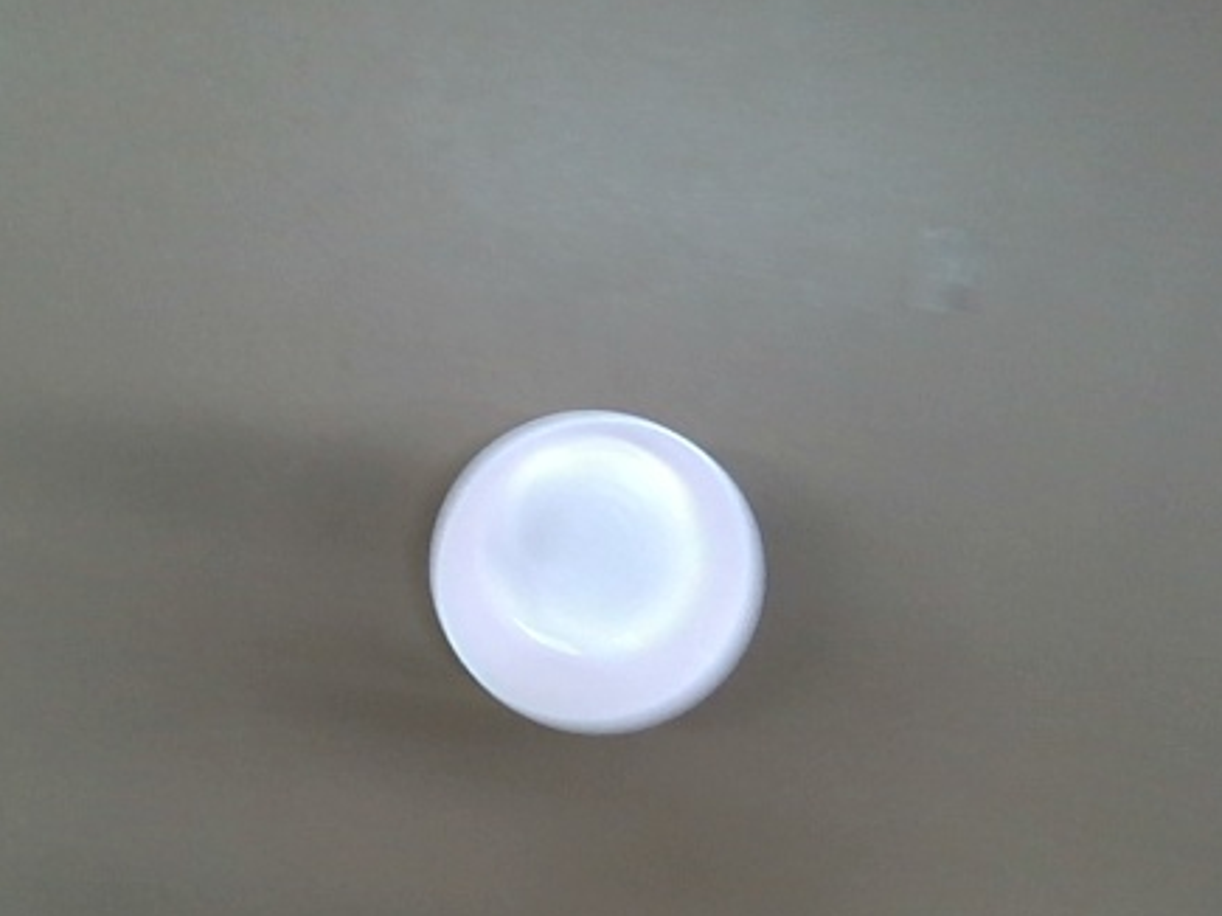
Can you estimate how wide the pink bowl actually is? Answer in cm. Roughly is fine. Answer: 13
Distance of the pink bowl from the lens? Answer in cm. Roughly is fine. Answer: 44
